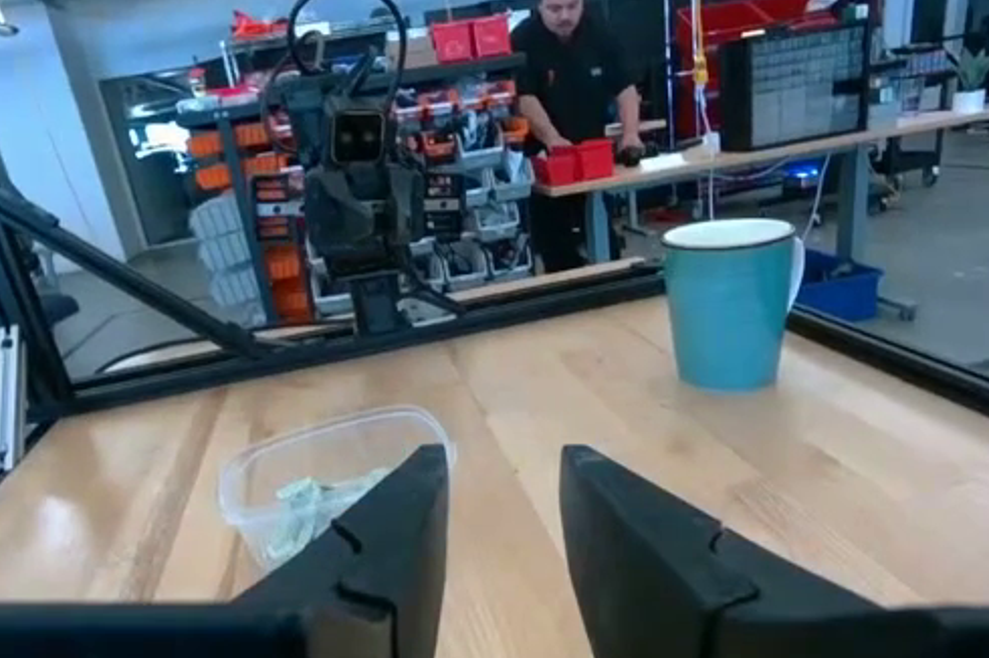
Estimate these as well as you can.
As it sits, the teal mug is 11.6 centimetres tall.
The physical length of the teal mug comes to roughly 13.0 centimetres.
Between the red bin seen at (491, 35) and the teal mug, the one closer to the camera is the teal mug.
